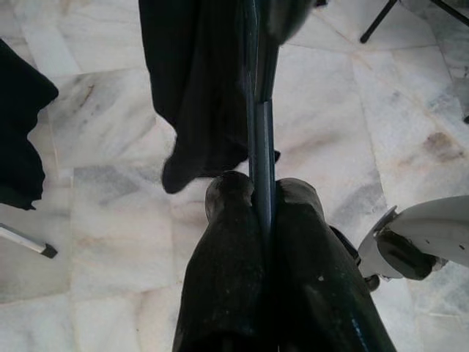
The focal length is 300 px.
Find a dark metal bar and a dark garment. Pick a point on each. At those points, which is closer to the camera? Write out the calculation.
Dark metal bar: at (385, 12), depth ≈ 95.8 cm
Dark garment: at (25, 166), depth ≈ 67.2 cm
Compare the depths: 67.2 < 95.8
Closer: dark garment
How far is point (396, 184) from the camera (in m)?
0.873
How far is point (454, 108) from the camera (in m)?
0.951
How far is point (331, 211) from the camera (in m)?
0.842
